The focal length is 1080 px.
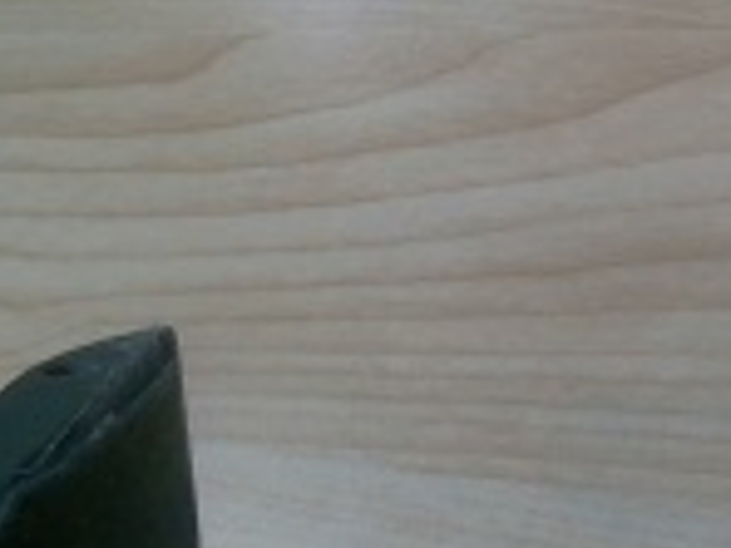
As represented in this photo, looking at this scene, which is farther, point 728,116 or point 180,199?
point 180,199

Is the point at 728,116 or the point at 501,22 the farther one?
the point at 501,22

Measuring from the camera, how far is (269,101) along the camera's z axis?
0.198 m

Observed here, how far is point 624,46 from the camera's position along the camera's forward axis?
0.177 m

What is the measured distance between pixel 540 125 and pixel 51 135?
94 millimetres

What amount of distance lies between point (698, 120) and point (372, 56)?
0.208 ft

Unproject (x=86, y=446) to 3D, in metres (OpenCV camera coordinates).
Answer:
(-0.019, 0.012, 0.080)

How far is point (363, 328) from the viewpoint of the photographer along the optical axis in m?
0.155

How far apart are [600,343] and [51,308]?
0.291 ft

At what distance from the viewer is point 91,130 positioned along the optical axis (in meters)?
0.209

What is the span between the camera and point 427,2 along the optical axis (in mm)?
203

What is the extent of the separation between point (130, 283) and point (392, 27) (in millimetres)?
67

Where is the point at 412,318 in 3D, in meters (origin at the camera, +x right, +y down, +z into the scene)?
(0.007, 0.006, 0.154)

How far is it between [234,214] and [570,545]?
0.084m

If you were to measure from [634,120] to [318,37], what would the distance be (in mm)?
68

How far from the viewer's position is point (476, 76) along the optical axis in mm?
184

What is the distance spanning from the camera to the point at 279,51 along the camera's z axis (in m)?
0.207

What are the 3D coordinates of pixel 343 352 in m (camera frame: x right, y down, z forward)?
(-0.002, 0.011, 0.154)

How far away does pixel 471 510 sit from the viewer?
130 millimetres

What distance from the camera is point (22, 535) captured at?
0.071 m
